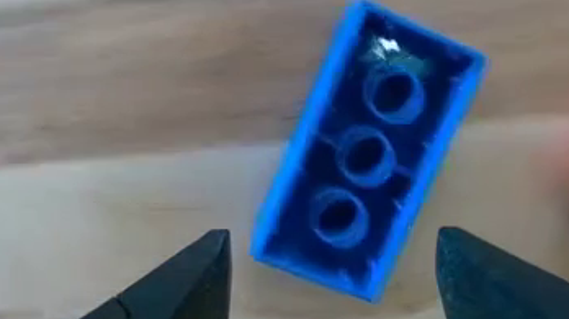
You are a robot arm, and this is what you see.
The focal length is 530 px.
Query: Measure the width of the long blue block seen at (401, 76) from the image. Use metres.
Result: Around 0.034 m, I'd say.
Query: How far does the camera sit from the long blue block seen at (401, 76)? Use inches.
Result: It's roughly 4.9 in from the lens.
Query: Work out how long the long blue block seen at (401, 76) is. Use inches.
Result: It comes to about 2.5 in.
